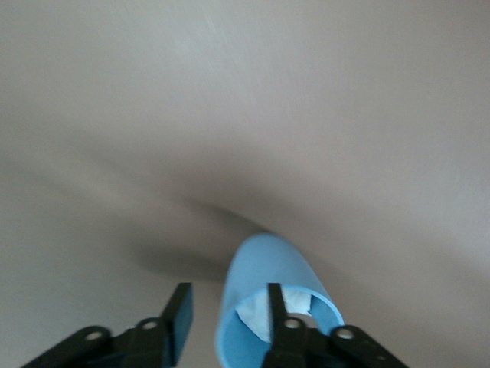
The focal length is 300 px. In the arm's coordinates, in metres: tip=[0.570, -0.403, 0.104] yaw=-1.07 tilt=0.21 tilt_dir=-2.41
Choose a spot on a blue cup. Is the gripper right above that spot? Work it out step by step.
Blue cup: pixel (266, 260)
Where the gripper would land: (229, 220)
Gap right in the picture ≈ 0.026 m
Gap up in the picture ≈ -0.004 m
Picture right, in the arm's axes = (cos(yaw), sin(yaw)) = (cos(-1.07), sin(-1.07)) = (0.480, -0.877)
Picture up, in the arm's axes = (-sin(yaw), cos(yaw)) = (0.877, 0.480)
Move = gap right · picture right + gap up · picture up = 0.026 · (0.480, -0.877) + (-0.004) · (0.877, 0.480) = (0.009, -0.025) m
Target = tip + move = (0.570, -0.403) + (0.009, -0.025) = (0.579, -0.428) m
Length of the move = √(0.009² + (-0.025)²) = 0.027 m
Lined up (within 0.02 m)? 0.027 ≥ 0.02, so no
